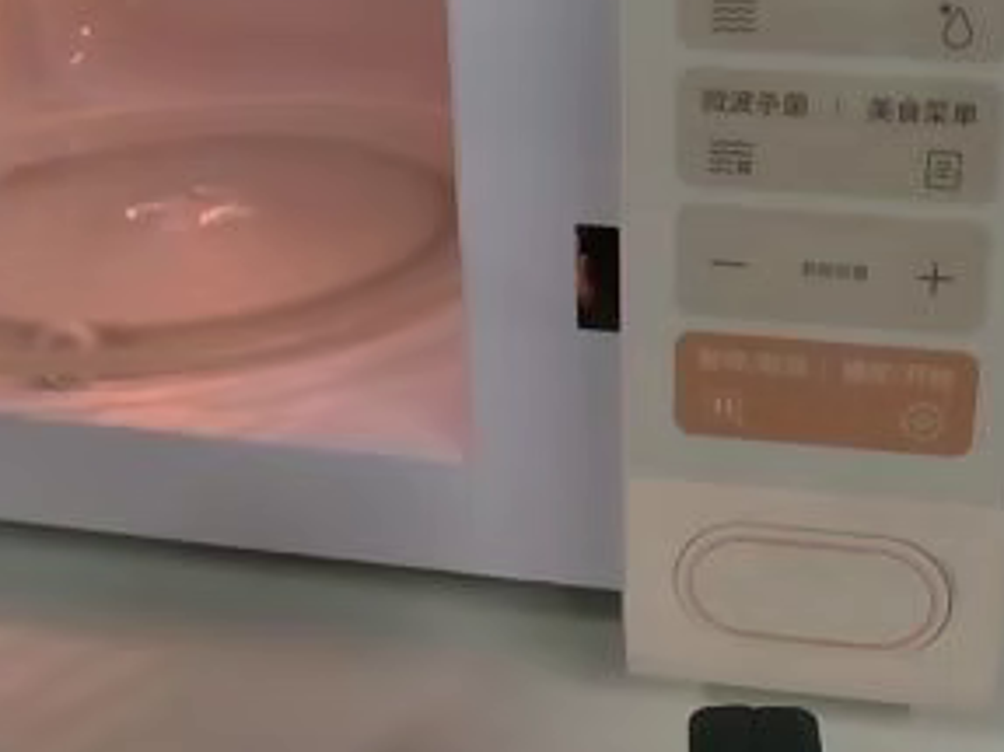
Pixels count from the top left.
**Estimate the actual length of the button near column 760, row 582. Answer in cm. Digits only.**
5.8

